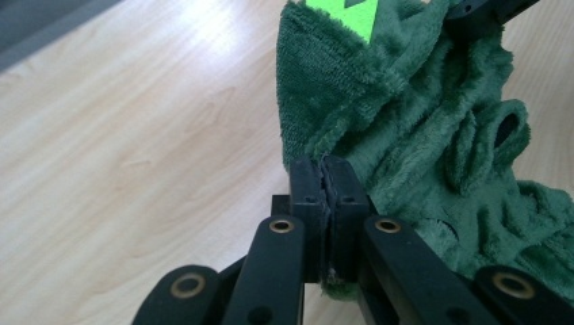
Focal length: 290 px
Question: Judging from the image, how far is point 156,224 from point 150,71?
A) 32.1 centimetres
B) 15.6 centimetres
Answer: B

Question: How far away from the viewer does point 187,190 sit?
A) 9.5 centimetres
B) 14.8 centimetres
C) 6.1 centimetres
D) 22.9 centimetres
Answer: D

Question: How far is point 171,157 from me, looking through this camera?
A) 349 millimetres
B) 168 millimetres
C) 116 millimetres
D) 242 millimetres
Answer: D

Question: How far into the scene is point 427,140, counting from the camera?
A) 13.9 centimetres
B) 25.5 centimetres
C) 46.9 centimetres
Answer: A

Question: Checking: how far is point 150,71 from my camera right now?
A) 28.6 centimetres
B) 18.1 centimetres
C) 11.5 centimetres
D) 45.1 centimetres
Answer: A

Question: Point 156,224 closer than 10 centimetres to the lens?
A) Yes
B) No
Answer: B

